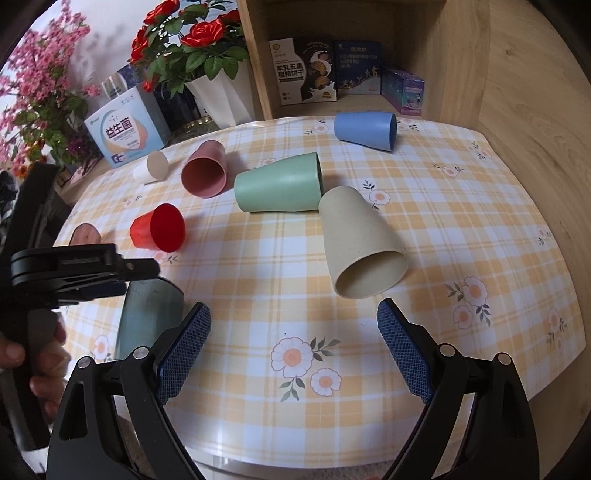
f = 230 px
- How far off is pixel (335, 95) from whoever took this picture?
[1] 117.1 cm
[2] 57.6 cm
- 2
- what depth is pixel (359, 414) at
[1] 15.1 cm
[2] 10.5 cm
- 1
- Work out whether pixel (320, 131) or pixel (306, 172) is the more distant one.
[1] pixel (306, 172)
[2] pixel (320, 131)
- 2
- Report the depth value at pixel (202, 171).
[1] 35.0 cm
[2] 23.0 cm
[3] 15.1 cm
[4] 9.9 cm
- 1
